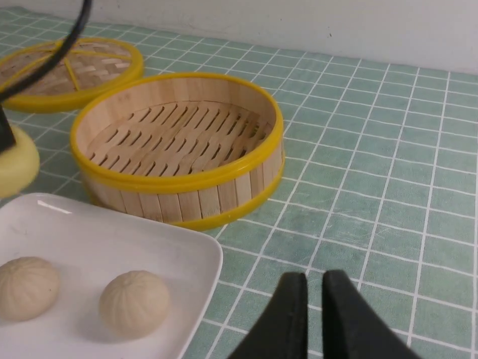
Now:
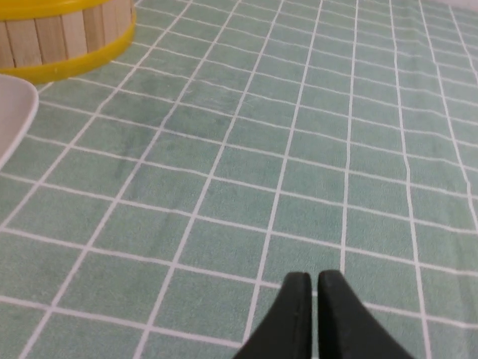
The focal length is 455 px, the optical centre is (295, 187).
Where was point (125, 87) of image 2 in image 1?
[280, 226]
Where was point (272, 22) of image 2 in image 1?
[397, 139]
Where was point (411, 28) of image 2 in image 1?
out of view
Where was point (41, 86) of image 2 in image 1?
[218, 230]
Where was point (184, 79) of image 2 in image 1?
[325, 212]
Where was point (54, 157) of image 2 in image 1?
[233, 299]
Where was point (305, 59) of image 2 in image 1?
[429, 179]
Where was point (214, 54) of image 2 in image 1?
[348, 182]
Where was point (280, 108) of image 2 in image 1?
[408, 238]
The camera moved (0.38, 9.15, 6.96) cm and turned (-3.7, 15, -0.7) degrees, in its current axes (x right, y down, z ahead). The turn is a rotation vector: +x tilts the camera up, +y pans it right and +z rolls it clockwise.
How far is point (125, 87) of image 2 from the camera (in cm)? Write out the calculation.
In image 1: (280, 226)
Lens distortion: small
With the camera's turn undone = (280, 226) rotated by (3.7, -15, 0.7) degrees = (157, 196)
Parallax in y = 196 − 87 = 109 px
Pixels from centre = 196 − 187 = 9 px
Depth = (focal length × move down − pixels from centre × move ahead) / parallax = (455 × 9.15 − 9 × 6.96) / 109 = (4163.25 − 62.64) / 109 = 4100.61 / 109 = 37.6 cm
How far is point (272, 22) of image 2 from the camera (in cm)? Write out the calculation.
In image 1: (397, 139)
Lens distortion: small
With the camera's turn undone = (397, 139) rotated by (3.7, -15, 0.7) degrees = (277, 111)
Parallax in y = 111 − 22 = 89 px
Pixels from centre = 111 − 187 = -76 px
Depth = (focal length × move down − pixels from centre × move ahead) / parallax = (455 × 9.15 − (-76) × 6.96) / 89 = (4163.25 − (-528.96)) / 89 = 4692.21 / 89 = 52.7 cm
